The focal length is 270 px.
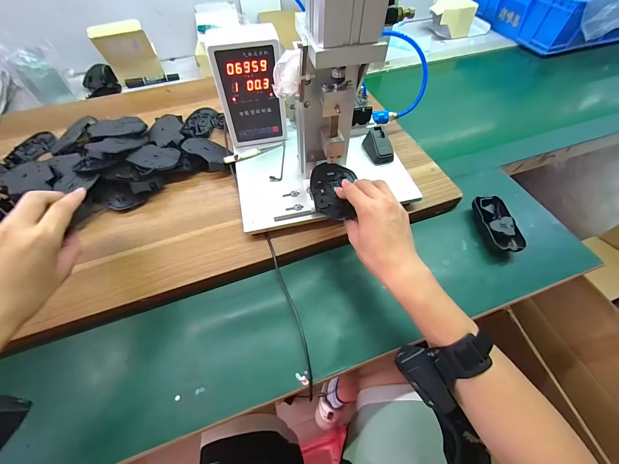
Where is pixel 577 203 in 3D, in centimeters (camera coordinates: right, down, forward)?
(92.9, -9.7, 94.1)

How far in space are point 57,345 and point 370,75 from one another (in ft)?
3.044

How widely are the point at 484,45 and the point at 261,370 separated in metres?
1.160

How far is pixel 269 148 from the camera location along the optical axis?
52.4cm

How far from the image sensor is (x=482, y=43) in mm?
898

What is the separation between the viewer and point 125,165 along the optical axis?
489 mm

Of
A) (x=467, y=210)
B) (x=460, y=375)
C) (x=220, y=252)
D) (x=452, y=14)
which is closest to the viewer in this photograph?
(x=460, y=375)

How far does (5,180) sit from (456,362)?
742 mm

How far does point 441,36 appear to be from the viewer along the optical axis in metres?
0.911

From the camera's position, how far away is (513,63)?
922 mm

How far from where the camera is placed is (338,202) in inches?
15.39

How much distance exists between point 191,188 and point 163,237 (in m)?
0.111

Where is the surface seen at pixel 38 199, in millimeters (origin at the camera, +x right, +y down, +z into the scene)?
(-288, -35, 286)

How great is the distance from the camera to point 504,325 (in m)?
0.755

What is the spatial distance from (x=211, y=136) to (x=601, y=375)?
1085mm

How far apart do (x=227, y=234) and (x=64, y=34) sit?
864 mm

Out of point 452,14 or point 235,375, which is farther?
point 452,14

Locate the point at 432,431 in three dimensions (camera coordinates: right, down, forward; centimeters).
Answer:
(19.7, 31.9, 43.3)

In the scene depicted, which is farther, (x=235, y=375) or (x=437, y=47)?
(x=437, y=47)

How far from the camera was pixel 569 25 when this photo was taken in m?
0.758

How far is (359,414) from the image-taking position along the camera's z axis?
1.652 ft

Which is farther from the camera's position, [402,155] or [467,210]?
[402,155]

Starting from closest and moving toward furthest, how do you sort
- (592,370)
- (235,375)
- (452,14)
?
(235,375) < (592,370) < (452,14)
